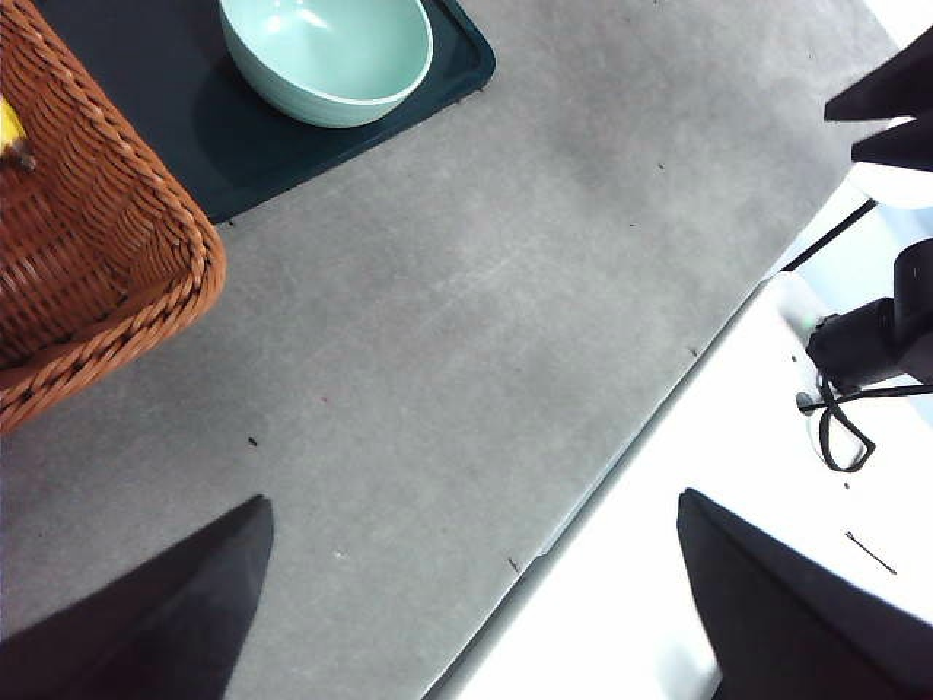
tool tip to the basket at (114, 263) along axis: 21 centimetres
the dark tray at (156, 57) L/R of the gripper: left
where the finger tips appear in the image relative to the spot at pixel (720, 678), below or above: above
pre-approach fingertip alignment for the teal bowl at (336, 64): left by 9 centimetres; up by 9 centimetres
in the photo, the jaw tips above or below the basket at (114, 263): below
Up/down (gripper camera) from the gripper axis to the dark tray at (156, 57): up
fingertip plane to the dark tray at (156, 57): 30 centimetres
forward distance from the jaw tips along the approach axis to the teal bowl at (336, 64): 35 centimetres
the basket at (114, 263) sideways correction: left by 18 centimetres
